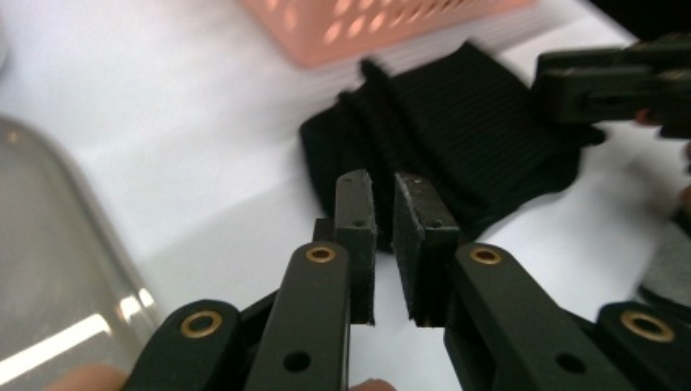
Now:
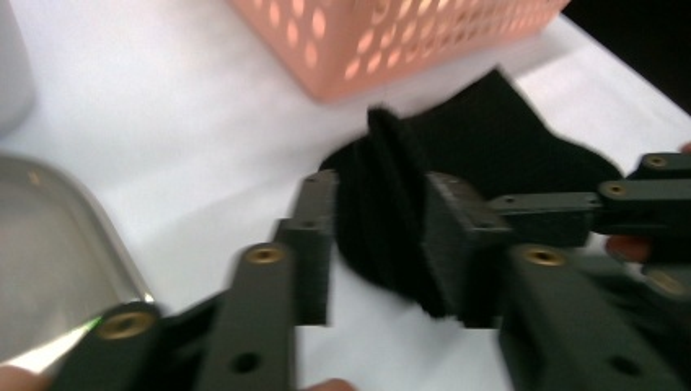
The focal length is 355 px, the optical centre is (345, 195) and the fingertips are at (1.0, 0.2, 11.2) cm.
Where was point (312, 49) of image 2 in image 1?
[291, 12]
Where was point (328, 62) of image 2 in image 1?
[307, 26]
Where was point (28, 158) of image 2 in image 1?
[12, 120]
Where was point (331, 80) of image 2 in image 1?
[311, 44]
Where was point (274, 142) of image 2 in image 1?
[255, 105]
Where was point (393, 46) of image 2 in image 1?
[374, 9]
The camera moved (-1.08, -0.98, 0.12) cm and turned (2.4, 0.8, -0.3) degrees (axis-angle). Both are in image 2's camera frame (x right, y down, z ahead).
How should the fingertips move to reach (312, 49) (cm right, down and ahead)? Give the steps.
Match in image 1: (291, 12)
Lens distortion: small
With the camera's turn undone = (291, 12) rotated by (-2.4, -0.8, 0.3) degrees = (288, 30)
Disparity in x = 288 - 312 = -24 px
Pixels from centre = 288 - 345 = -57 px
Depth = (focal length * move right - pixels from centre * move ahead) / disparity = (355 * (-1.08) - (-57) * 0.12) / (-24) = (-383.4 - (-6.84)) / (-24) = -376.56 / (-24) = 15.7 cm
Right of the camera = (x - centre x) * depth / focal length = (312 - 345) * 15.7 / 355 = -1.5 cm
Down from the camera = (y - centre y) * depth / focal length = (49 - 195) * 15.7 / 355 = -6.5 cm
Offset = (right, down, depth) - fingertips = (-1.5, -6.5, 15.7) - (1.0, 0.2, 11.2) = (-2.5, -6.7, 4.5) cm
Between the fingers? no
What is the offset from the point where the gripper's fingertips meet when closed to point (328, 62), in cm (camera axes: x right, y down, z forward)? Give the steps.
Match in image 1: (307, 26)
Lens distortion: small
With the camera's turn undone = (307, 26) rotated by (-2.4, -0.8, 0.3) degrees = (304, 43)
Disparity in x = 304 - 328 = -24 px
Pixels from centre = 304 - 345 = -41 px
Depth = (focal length * move right - pixels from centre * move ahead) / disparity = (355 * (-1.08) - (-41) * 0.12) / (-24) = (-383.4 - (-4.92)) / (-24) = -378.48 / (-24) = 15.8 cm
Right of the camera = (x - centre x) * depth / focal length = (328 - 345) * 15.8 / 355 = -0.8 cm
Down from the camera = (y - centre y) * depth / focal length = (62 - 195) * 15.8 / 355 = -5.9 cm
Offset = (right, down, depth) - fingertips = (-0.8, -5.9, 15.8) - (1.0, 0.2, 11.2) = (-1.8, -6.1, 4.6) cm
Between the fingers? no
